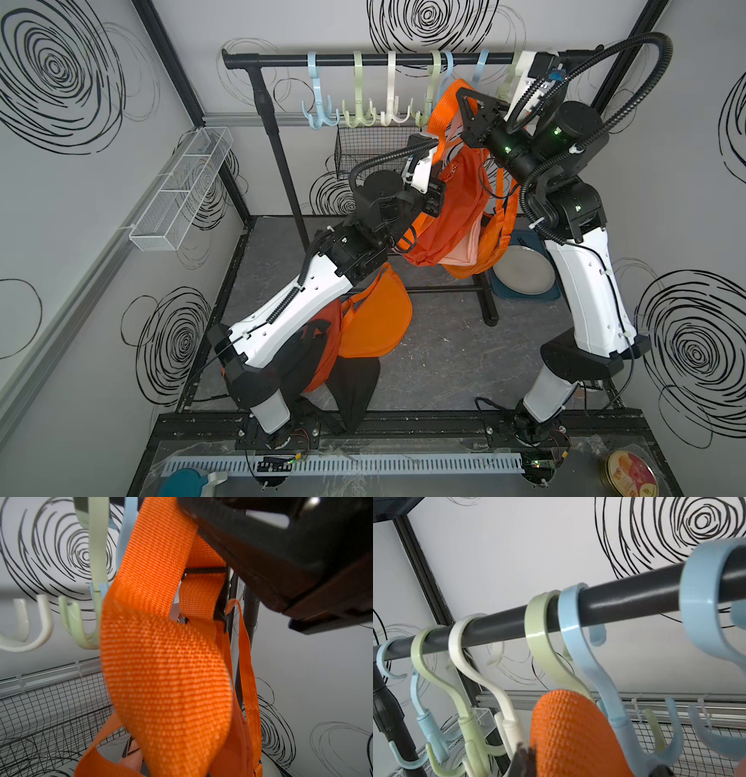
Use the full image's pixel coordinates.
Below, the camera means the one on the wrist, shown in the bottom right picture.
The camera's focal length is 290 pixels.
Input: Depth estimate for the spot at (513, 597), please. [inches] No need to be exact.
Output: 25in.
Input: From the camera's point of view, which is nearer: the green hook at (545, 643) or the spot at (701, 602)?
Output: The spot at (701, 602).
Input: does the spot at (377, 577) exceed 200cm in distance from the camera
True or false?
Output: False.
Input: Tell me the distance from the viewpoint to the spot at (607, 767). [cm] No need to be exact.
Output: 10cm.
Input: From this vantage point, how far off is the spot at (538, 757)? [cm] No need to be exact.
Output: 9cm.
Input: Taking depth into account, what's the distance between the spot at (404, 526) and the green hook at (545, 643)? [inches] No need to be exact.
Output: 30in.
